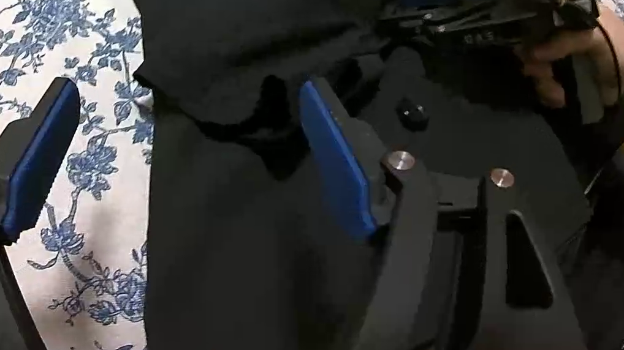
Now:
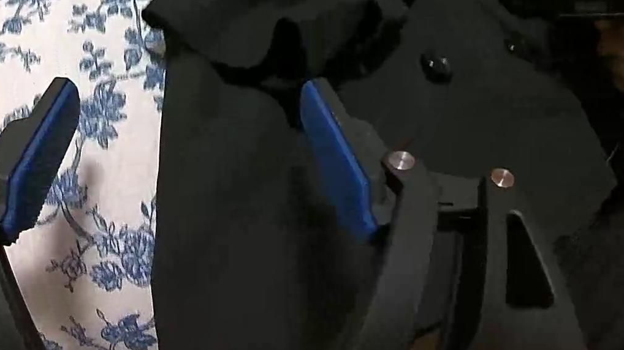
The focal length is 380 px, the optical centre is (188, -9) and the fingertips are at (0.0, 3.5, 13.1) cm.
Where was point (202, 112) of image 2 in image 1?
[190, 170]
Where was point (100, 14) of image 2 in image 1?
[91, 67]
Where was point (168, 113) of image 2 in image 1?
[156, 167]
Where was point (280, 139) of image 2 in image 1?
[265, 193]
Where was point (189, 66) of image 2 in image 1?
[176, 125]
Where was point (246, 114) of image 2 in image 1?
[232, 170]
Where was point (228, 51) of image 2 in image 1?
[215, 108]
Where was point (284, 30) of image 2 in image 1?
[270, 86]
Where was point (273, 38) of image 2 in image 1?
[260, 95]
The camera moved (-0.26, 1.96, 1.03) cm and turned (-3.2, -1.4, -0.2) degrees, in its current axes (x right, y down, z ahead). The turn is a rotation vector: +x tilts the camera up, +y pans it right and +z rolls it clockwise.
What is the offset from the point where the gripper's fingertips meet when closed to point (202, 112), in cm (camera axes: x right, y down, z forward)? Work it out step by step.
Match in image 1: (190, 170)
Lens distortion: too large to triangulate
Depth by eye ≈ 14.4 cm
Right of the camera ≈ 0.6 cm
Down from the camera ≈ 4.8 cm
Offset = (right, down, depth) − fingertips = (0.6, 4.8, 14.4) − (0.0, 3.5, 13.1) = (0.6, 1.3, 1.3) cm
If I closed now, would that point be between the fingertips? maybe
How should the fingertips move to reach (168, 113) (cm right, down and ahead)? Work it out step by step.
Match in image 1: (156, 167)
Lens distortion: too large to triangulate
Depth by eye ≈ 14.3 cm
Right of the camera ≈ -0.8 cm
Down from the camera ≈ 4.8 cm
Offset = (right, down, depth) − fingertips = (-0.8, 4.8, 14.3) − (0.0, 3.5, 13.1) = (-0.8, 1.3, 1.2) cm
If I closed now, would that point be between the fingertips? maybe
